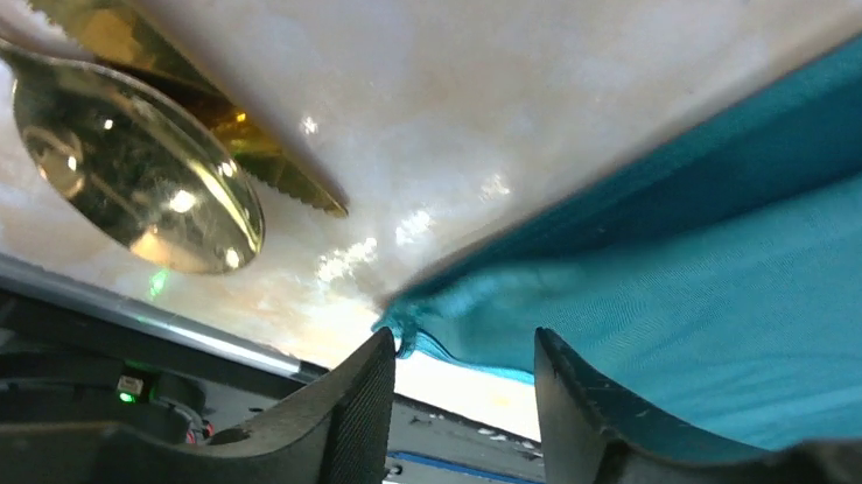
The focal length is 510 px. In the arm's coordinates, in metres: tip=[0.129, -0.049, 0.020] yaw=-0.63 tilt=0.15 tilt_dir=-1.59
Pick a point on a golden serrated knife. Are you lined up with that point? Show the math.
Golden serrated knife: pixel (98, 19)
Where the gripper would land: (463, 320)
Gap right in the picture ≈ -0.053 m
Gap up in the picture ≈ 0.095 m
Picture right, in the arm's axes = (cos(yaw), sin(yaw)) = (cos(-0.63), sin(-0.63)) = (0.808, -0.589)
Picture up, in the arm's axes = (-sin(yaw), cos(yaw)) = (0.589, 0.808)
Move = gap right * picture right + gap up * picture up = -0.053 * (0.808, -0.589) + 0.095 * (0.589, 0.808) = (0.013, 0.108) m
Target = tip + move = (0.129, -0.049) + (0.013, 0.108) = (0.142, 0.059) m
Distance to move = sqrt(0.013^2 + 0.108^2) = 0.109 m
Lined up (within 0.02 m)? 0.109 >= 0.02, so no
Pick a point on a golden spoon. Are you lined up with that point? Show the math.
Golden spoon: pixel (125, 153)
Where the gripper would land: (463, 320)
Gap right in the picture ≈ -0.058 m
Gap up in the picture ≈ 0.076 m
Picture right, in the arm's axes = (cos(yaw), sin(yaw)) = (cos(-0.63), sin(-0.63)) = (0.808, -0.589)
Picture up, in the arm's axes = (-sin(yaw), cos(yaw)) = (0.589, 0.808)
Move = gap right * picture right + gap up * picture up = -0.058 * (0.808, -0.589) + 0.076 * (0.589, 0.808) = (-0.002, 0.096) m
Target = tip + move = (0.129, -0.049) + (-0.002, 0.096) = (0.127, 0.047) m
Distance to move = sqrt((-0.002)^2 + 0.096^2) = 0.096 m
Lined up (within 0.02 m)? 0.096 >= 0.02, so no
